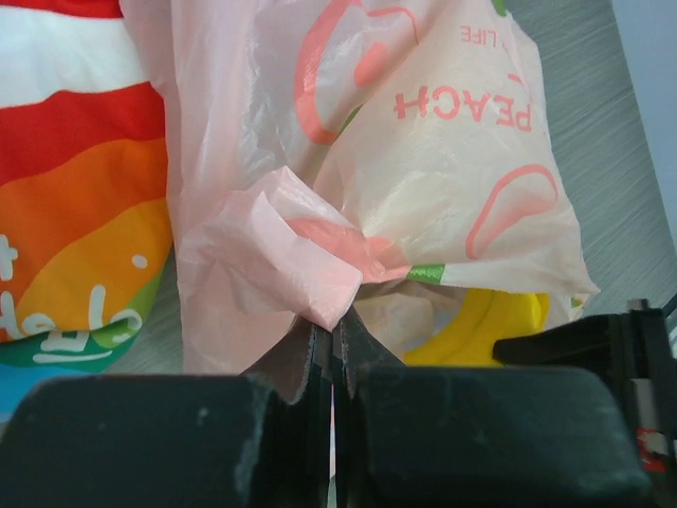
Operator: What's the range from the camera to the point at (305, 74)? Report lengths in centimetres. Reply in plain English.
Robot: The camera is separated from the point at (305, 74) by 20.0 cm.
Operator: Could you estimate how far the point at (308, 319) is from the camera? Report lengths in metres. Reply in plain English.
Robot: The point at (308, 319) appears at a camera distance of 0.118 m.
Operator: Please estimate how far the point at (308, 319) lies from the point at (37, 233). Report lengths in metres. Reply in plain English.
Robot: The distance of the point at (308, 319) from the point at (37, 233) is about 0.155 m.
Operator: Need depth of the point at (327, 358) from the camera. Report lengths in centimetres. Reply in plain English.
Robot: The z-distance from the camera to the point at (327, 358) is 10.3 cm.
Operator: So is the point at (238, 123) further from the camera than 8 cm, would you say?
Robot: Yes.
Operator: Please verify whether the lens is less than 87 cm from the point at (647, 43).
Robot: Yes.
